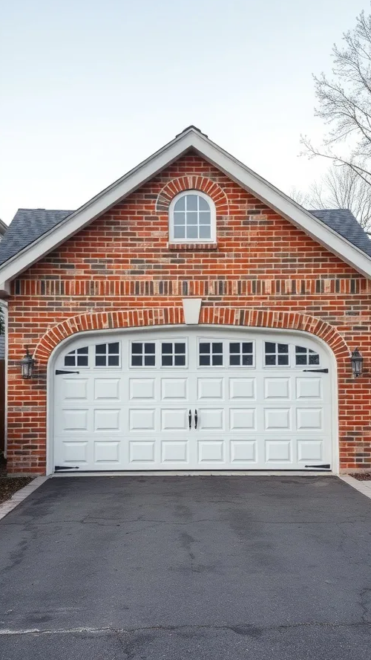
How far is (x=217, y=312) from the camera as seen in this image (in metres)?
9.51

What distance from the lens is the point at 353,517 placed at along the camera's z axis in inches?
273

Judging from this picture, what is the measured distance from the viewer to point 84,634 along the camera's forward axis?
3.84 m

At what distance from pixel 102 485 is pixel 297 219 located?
5.77 metres

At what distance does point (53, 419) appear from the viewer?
9.60 m

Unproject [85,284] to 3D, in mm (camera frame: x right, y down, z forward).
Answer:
(-1842, -844, 9570)

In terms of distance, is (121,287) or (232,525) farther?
(121,287)

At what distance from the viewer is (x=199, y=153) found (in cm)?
955

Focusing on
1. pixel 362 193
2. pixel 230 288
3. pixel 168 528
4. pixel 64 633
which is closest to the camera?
pixel 64 633

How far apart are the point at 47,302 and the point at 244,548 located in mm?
5776

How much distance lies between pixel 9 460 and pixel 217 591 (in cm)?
593

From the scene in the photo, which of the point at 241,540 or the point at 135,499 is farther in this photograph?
the point at 135,499

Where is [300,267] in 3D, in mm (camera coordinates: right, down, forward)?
(2145, -1174, 9646)

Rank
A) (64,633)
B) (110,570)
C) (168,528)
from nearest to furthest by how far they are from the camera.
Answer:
(64,633) < (110,570) < (168,528)

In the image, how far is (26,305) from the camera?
951cm

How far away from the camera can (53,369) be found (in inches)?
379

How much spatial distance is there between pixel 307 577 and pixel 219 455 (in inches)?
188

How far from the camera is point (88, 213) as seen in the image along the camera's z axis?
9178 millimetres

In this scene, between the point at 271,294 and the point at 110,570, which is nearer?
the point at 110,570

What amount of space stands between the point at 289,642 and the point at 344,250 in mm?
6902

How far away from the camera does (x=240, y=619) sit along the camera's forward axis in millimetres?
4037

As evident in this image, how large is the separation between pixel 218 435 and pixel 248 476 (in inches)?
35.9

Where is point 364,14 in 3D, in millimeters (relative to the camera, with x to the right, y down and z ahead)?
(7561, -13292, 21794)
